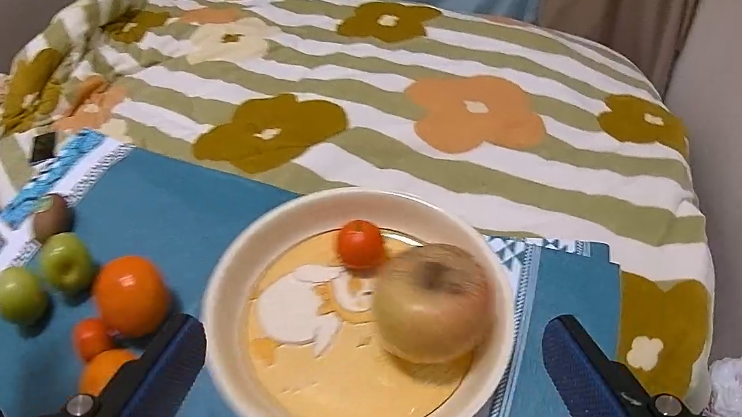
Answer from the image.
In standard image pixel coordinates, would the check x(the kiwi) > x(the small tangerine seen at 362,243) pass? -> no
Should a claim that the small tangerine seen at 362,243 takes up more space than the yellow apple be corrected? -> yes
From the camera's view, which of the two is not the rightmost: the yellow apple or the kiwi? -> the kiwi
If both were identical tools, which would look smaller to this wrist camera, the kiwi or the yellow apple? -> the kiwi
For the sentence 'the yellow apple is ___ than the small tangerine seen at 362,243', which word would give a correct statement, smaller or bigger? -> bigger
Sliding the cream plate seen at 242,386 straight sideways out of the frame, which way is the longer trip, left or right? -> right
